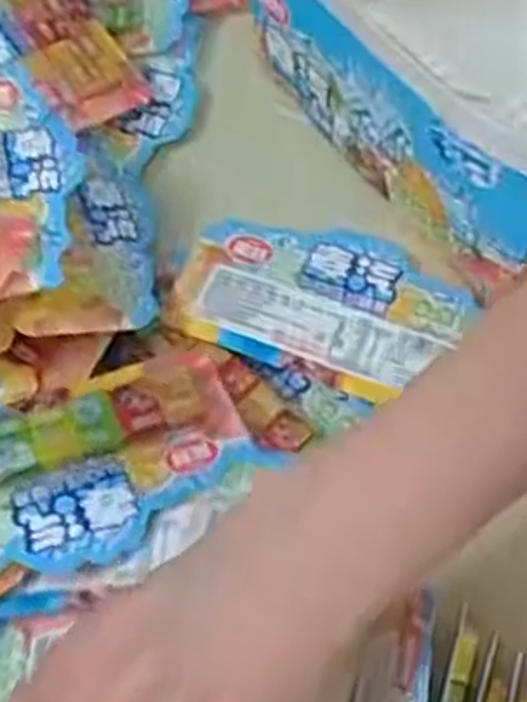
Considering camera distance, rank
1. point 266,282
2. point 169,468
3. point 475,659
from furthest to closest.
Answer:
point 266,282, point 169,468, point 475,659

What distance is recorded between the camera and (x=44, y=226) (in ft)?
1.369

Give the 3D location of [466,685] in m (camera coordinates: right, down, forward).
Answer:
(0.069, 0.112, 0.346)

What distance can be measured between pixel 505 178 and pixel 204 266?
0.150 meters

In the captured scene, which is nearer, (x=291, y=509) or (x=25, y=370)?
(x=291, y=509)

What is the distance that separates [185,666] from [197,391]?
142 millimetres

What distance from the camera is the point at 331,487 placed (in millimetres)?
306

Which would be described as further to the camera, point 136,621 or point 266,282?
point 266,282

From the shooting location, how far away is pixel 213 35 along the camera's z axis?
21.26 inches

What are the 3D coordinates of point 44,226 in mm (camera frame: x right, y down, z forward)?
(-92, -53, 417)

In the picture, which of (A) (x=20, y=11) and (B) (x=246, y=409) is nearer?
(B) (x=246, y=409)

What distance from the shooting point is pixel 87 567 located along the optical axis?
373 millimetres

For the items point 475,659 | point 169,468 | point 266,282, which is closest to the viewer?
point 475,659

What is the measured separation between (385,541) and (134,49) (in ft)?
1.054

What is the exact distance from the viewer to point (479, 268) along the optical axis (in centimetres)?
43.8

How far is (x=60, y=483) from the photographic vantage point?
392 millimetres

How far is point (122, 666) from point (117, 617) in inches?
0.55

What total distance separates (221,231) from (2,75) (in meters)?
0.132

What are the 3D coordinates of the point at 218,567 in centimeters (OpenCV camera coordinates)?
(-1.3, 6.3, 30.1)

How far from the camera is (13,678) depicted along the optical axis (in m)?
0.373

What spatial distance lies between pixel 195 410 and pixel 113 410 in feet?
0.108

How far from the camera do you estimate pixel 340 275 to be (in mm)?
458

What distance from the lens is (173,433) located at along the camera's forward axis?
406mm
